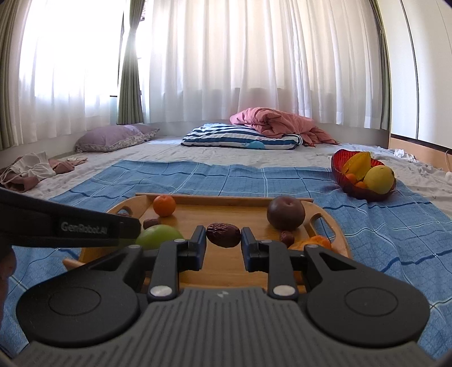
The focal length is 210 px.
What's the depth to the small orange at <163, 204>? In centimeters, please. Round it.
Roughly 36 cm.
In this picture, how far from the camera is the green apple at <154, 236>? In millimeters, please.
Estimated at 217 mm.
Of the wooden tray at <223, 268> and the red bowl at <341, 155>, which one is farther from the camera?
I think the red bowl.
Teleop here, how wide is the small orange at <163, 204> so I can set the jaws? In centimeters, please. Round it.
Close to 4 cm.
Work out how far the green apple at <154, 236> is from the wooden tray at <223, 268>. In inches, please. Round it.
They're about 4 in apart.
